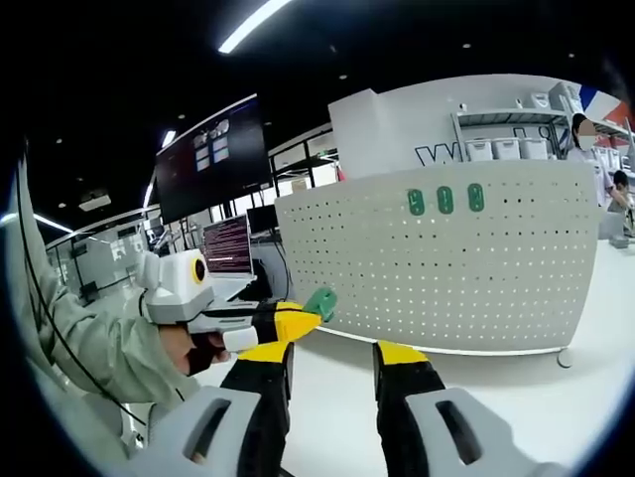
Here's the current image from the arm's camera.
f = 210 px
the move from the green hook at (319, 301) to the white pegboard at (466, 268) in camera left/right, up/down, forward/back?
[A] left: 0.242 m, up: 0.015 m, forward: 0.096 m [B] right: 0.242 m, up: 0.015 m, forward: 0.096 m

B

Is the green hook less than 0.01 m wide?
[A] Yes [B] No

B

